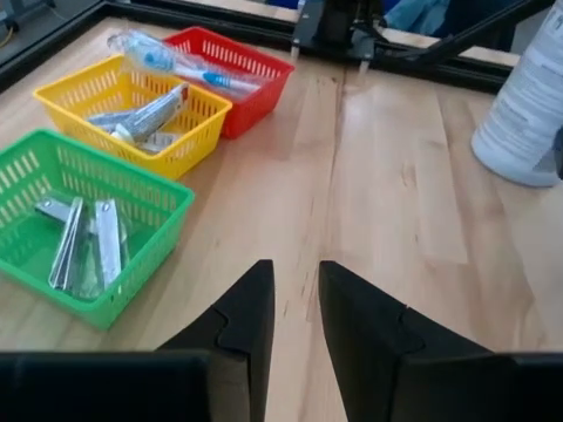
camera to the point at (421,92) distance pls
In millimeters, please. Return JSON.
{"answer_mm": 560}

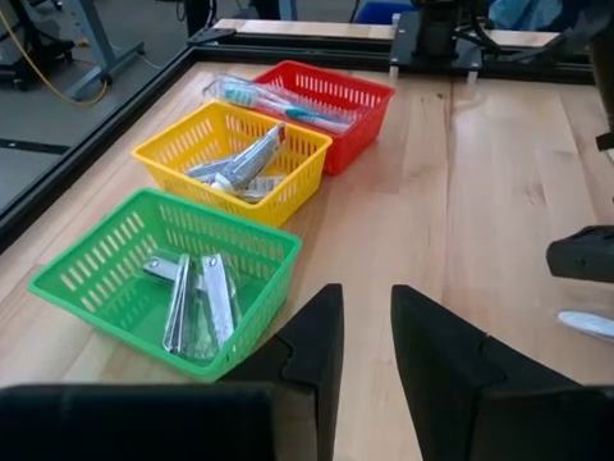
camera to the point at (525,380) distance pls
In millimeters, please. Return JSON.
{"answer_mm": 57}

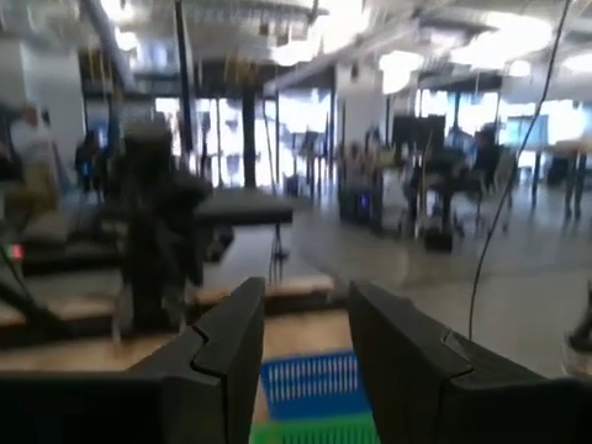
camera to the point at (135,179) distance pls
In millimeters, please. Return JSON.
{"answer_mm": 496}

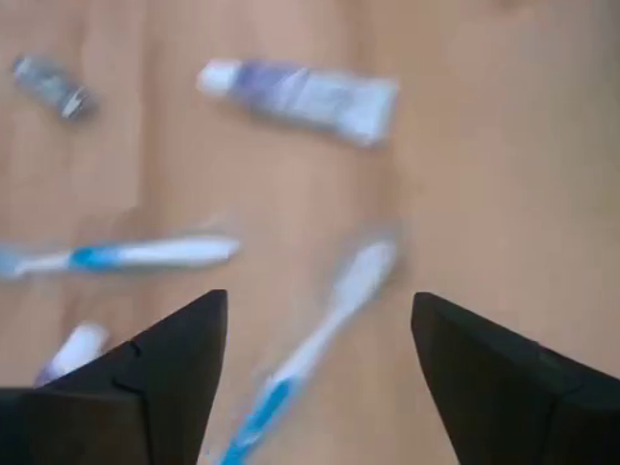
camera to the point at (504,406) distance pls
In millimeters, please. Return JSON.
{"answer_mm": 70}

